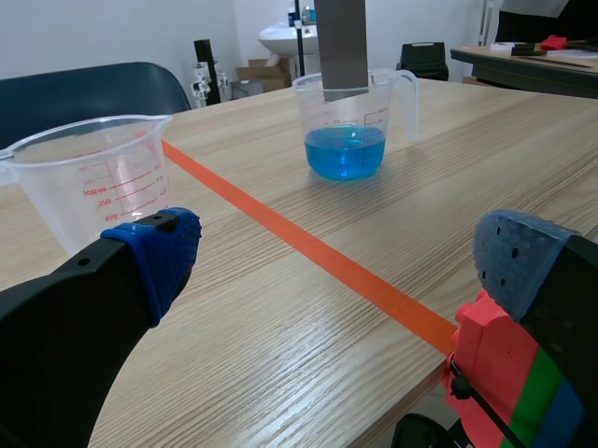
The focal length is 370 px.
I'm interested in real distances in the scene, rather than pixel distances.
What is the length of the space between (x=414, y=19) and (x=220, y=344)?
8.293 feet

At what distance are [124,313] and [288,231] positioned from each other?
0.652ft

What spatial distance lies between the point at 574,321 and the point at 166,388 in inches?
6.37

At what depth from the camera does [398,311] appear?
0.660ft

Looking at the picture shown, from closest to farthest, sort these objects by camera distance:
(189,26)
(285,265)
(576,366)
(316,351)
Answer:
(576,366) → (316,351) → (285,265) → (189,26)

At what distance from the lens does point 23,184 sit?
203mm

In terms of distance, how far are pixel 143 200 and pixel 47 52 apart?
200.0cm

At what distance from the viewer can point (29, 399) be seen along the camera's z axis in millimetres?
61

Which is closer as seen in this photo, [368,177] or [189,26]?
[368,177]

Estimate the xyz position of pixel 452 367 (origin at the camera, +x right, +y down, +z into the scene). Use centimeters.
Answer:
(6.6, 6.0, 15.9)

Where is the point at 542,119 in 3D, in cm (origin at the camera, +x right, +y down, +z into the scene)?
(31.2, -14.5, 47.2)

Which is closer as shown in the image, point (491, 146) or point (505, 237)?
point (505, 237)

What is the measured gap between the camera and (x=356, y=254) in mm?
250

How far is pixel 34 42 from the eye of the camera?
1660mm

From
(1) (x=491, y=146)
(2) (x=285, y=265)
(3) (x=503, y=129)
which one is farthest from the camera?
(3) (x=503, y=129)

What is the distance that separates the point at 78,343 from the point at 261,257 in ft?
0.60

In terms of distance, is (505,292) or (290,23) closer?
(505,292)

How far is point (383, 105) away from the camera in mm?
322

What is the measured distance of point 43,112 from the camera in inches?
25.97

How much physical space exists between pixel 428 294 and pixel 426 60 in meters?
2.21

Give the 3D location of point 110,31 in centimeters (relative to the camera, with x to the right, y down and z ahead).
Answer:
(-95.1, -99.3, 180.5)

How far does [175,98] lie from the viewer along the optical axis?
72.9 centimetres

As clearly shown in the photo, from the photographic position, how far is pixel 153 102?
71.8 centimetres
